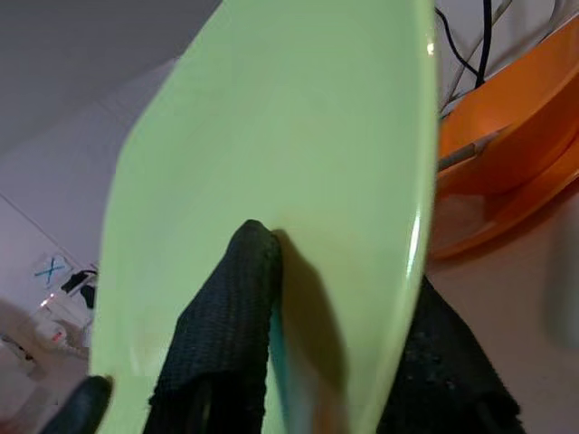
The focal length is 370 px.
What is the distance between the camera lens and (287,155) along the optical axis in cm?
11.3

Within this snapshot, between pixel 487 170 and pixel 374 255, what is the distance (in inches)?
8.96

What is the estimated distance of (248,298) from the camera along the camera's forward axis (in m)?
0.067

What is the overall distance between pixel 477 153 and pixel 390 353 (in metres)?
0.220

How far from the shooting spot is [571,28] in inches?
11.19

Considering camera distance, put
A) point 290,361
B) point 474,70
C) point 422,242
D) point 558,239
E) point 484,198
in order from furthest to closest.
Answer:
point 474,70, point 484,198, point 558,239, point 290,361, point 422,242

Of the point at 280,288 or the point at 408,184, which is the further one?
the point at 280,288

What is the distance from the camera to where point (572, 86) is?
0.232 m

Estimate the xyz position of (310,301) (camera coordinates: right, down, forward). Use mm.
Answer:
(5, 21, 87)

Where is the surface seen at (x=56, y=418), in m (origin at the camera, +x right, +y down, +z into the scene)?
(-0.118, 0.104, 0.184)

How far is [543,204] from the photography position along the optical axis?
247 millimetres

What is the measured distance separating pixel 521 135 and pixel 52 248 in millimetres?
842

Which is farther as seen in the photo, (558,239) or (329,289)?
(558,239)

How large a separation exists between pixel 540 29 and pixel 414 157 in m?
0.483

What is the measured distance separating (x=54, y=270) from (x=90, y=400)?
2.217 feet

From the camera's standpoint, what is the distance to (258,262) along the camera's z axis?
0.077 meters

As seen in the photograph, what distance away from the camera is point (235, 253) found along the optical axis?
0.080 metres

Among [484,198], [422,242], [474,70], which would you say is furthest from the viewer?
[474,70]

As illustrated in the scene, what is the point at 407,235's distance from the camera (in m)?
0.063

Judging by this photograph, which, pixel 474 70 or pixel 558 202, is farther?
pixel 474 70

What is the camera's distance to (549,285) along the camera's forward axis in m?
0.199

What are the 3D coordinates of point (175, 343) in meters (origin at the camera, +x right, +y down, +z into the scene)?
(-0.020, 0.023, 0.064)
